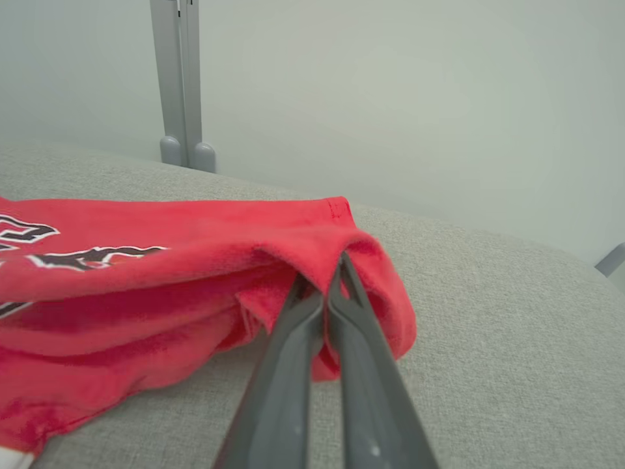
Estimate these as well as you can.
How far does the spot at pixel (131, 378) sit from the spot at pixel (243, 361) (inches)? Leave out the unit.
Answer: 2.3
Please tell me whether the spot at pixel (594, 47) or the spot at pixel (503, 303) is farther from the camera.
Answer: spot at pixel (594, 47)
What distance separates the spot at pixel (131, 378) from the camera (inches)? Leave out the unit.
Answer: 5.7
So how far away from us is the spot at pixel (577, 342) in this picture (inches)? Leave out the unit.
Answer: 10.2
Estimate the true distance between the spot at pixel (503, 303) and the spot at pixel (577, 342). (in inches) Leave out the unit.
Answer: 2.5
